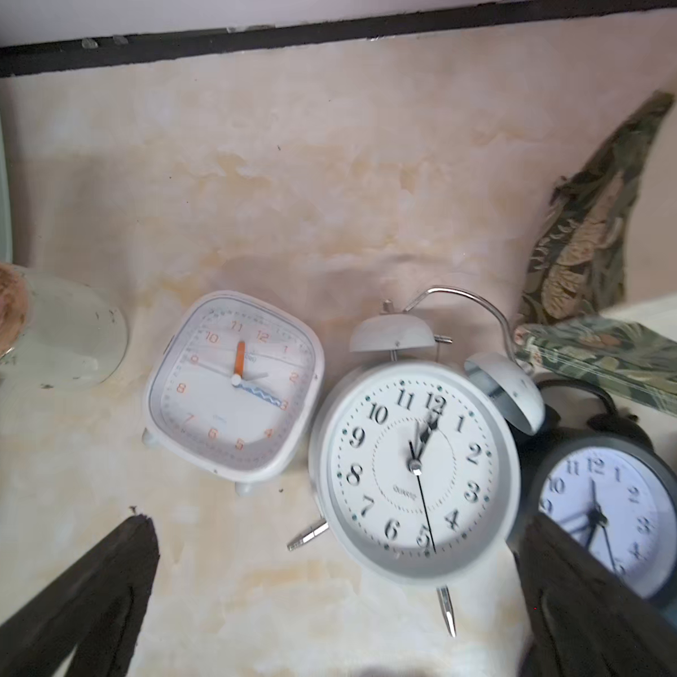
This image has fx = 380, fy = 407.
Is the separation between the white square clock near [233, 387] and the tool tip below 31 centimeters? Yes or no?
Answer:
Yes.
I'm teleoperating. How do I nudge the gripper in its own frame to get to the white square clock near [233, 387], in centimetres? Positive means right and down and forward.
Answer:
(-5, 4, 11)
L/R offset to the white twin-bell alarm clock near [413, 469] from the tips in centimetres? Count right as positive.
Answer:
4
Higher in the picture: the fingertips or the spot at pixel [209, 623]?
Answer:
The fingertips.
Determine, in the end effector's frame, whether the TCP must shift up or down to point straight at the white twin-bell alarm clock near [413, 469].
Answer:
down
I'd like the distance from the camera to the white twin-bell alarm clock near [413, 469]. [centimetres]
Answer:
19
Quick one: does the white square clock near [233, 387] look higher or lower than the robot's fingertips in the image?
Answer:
Higher.
